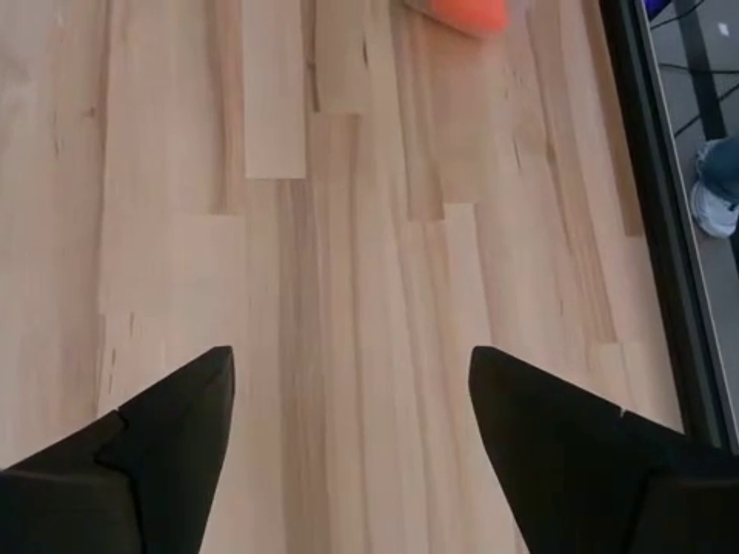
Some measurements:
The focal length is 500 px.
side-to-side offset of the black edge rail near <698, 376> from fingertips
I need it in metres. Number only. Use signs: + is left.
-0.246

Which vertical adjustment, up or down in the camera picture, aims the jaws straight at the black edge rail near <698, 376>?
down

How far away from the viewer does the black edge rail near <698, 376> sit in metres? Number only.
0.332

